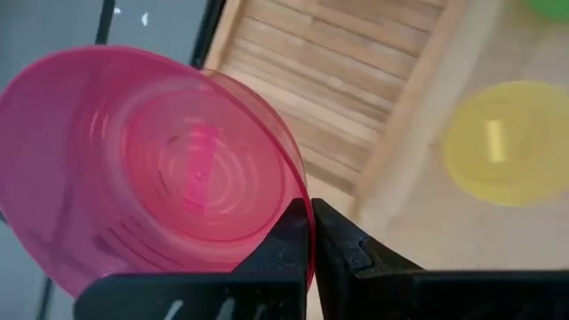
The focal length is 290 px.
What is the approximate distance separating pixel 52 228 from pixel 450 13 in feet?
1.21

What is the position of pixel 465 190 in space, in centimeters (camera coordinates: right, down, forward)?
(20.4, 3.2, 32.6)

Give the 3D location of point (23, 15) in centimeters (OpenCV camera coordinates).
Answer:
(-144.6, -80.9, 157.0)

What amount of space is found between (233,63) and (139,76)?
0.956 feet

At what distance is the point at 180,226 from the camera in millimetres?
138

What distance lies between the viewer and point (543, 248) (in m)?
0.31

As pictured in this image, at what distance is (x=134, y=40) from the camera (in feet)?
4.40

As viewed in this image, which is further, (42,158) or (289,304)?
(42,158)

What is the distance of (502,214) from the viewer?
31.8 cm

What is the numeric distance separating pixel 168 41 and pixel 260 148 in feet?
4.53

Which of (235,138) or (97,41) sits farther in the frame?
(97,41)

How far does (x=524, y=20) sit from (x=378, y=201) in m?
0.24

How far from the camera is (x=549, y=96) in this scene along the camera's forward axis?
0.900ft

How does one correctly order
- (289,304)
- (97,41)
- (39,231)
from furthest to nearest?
(97,41), (39,231), (289,304)

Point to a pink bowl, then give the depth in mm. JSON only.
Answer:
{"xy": [160, 169], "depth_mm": 129}

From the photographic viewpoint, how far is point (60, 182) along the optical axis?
120 millimetres

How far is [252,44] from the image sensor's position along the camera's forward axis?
0.37m

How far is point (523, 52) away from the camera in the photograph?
29.5cm
